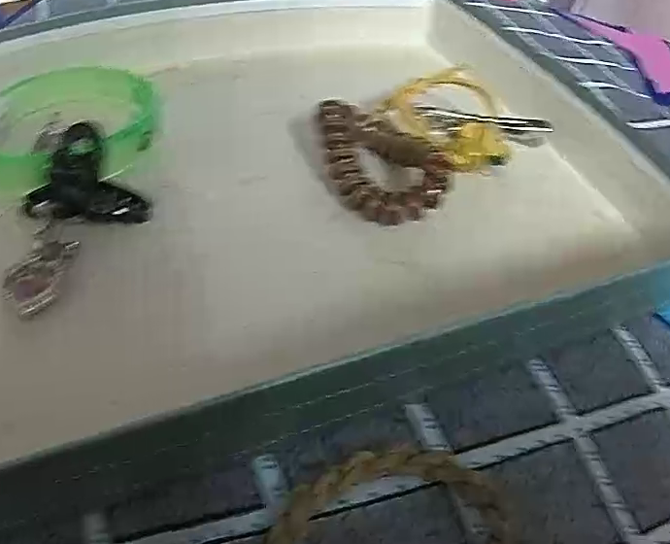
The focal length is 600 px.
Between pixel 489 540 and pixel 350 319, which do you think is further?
pixel 350 319

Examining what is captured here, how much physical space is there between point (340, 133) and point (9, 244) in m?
0.113

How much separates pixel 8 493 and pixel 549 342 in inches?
5.66

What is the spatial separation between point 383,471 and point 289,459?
0.90 inches

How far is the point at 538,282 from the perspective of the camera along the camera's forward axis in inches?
7.61

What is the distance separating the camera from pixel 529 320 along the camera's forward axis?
0.473 feet

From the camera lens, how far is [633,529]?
0.136m

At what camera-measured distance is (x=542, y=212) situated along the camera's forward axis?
22.2 centimetres

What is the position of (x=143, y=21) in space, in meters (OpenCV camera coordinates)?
(-0.083, -0.118, 0.248)

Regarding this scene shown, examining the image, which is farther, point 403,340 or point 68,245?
point 68,245

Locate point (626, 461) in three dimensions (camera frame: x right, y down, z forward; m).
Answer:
(0.085, 0.050, 0.151)

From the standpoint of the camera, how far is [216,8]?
261 millimetres

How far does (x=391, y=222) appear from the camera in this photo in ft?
0.641

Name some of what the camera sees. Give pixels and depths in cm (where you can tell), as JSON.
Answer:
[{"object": "black clip", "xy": [81, 188], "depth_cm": 17.0}, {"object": "metal charm", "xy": [36, 284], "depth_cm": 15.5}, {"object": "cream-lined teal tray", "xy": [183, 410], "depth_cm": 10.3}, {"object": "brown spiral tie", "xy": [378, 168]}, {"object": "green bangle", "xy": [67, 125]}, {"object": "key", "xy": [461, 125], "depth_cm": 24.3}]

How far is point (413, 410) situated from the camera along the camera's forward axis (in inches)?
5.96

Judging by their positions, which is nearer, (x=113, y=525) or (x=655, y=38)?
(x=113, y=525)

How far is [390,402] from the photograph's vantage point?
146 mm
